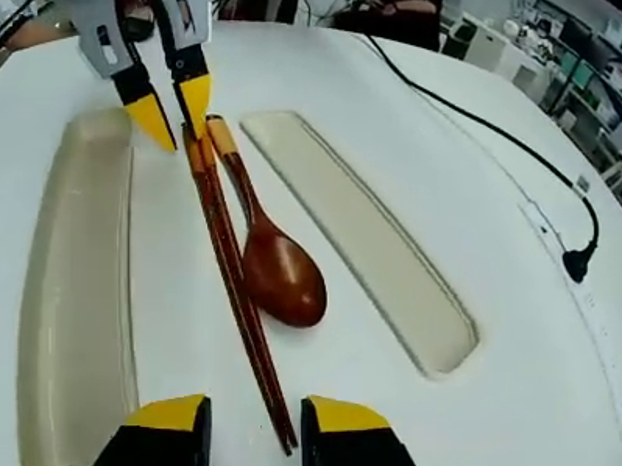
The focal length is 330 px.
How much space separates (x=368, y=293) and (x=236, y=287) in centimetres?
7.5

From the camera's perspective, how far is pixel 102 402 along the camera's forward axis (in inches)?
4.25

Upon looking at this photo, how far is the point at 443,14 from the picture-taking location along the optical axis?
8.655 ft

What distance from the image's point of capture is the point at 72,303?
0.131 meters

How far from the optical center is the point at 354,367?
6.09 inches

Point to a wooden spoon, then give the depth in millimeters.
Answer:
(286,284), 155 millimeters

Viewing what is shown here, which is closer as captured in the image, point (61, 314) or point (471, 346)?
point (61, 314)

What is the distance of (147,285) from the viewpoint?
15.0 centimetres

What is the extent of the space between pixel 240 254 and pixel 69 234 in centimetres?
10.4

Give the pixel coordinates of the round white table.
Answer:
(544, 390)

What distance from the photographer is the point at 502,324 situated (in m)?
0.198

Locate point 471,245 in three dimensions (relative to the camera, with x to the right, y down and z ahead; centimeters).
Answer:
(12.8, 0.8, 23.8)

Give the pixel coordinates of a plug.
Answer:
(574, 257)

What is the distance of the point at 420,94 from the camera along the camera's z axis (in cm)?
41.2

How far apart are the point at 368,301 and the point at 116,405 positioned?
141 mm

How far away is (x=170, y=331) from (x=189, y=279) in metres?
0.030

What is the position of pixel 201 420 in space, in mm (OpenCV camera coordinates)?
(-32, 58, 86)

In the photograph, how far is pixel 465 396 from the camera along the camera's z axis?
158mm

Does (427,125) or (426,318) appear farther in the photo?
(427,125)

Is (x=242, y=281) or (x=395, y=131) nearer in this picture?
(x=242, y=281)
